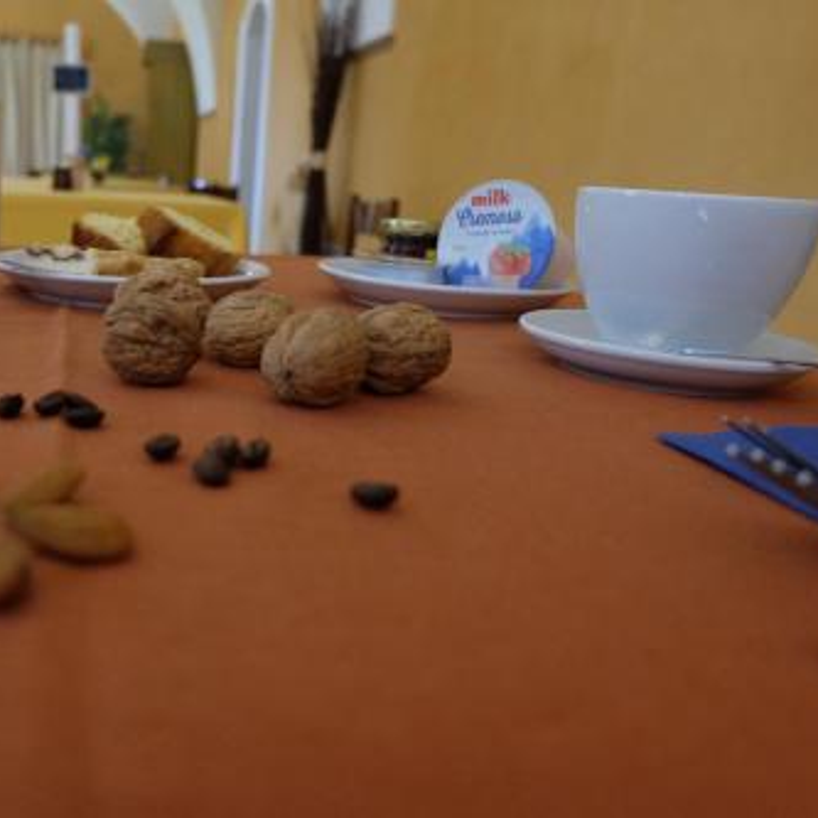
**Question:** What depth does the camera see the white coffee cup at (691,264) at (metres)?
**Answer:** 0.49

